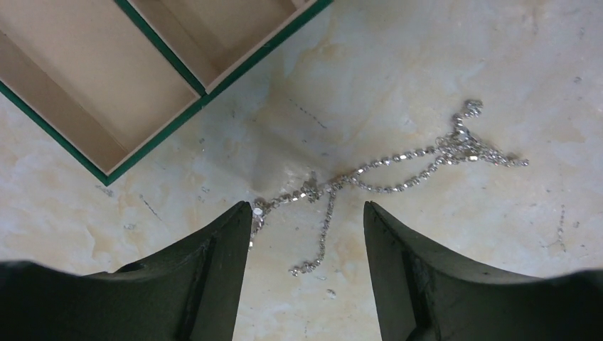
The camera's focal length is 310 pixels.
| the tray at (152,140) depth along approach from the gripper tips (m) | 0.009 |
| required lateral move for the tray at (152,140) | left |
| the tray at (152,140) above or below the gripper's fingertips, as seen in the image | above |
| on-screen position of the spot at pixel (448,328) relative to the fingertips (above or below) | below |
